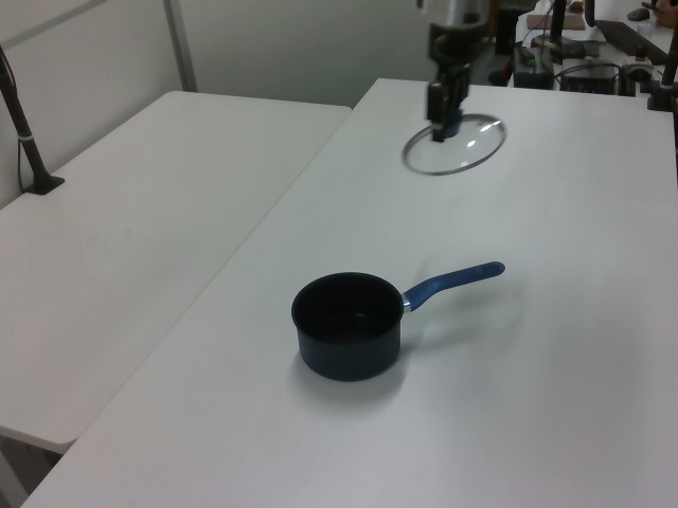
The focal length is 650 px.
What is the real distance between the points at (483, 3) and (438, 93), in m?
0.135
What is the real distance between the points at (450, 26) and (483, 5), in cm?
5.2
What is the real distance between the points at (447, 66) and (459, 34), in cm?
4.7
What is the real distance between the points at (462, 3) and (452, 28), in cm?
4.0
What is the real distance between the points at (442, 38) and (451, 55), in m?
0.028
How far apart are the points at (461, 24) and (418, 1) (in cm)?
11.1
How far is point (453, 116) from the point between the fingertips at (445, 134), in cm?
3.5
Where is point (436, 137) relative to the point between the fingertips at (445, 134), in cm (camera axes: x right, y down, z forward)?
-1.9, 1.0, -3.5
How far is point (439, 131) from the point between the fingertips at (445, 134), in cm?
4.7
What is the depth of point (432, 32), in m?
0.941
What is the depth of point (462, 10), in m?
0.892
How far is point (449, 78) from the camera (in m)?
0.951
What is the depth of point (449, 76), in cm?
95.0
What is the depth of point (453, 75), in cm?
96.2
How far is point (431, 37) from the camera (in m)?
0.948
